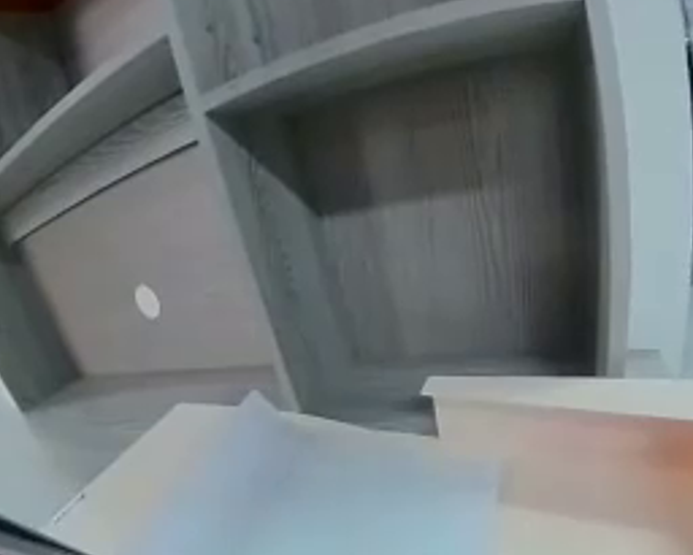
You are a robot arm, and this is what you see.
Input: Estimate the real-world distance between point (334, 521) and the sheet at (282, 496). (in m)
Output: About 0.047 meters.
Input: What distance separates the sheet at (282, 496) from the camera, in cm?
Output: That's 25.5 centimeters.
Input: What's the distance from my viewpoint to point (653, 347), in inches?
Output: Looks like 12.8 inches.
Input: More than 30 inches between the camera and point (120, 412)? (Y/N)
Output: N
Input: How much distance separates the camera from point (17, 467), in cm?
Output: Approximately 41.8 centimeters.
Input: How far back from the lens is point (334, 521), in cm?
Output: Its depth is about 22.6 centimeters.
